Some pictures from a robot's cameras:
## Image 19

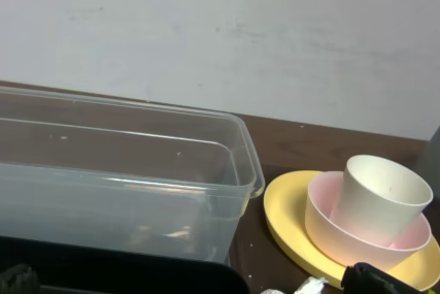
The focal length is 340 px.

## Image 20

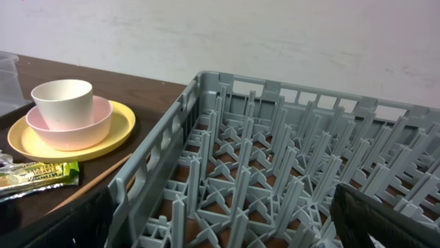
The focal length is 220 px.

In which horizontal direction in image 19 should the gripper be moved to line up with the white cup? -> right
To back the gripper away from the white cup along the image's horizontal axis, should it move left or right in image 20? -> right
